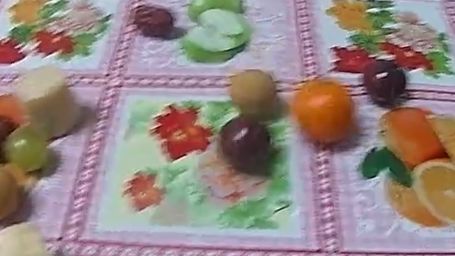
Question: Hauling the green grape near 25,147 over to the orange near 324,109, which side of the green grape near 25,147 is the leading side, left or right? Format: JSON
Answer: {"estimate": "right"}

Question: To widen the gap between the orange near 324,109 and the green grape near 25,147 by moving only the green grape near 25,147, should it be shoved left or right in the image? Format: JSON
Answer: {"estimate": "left"}

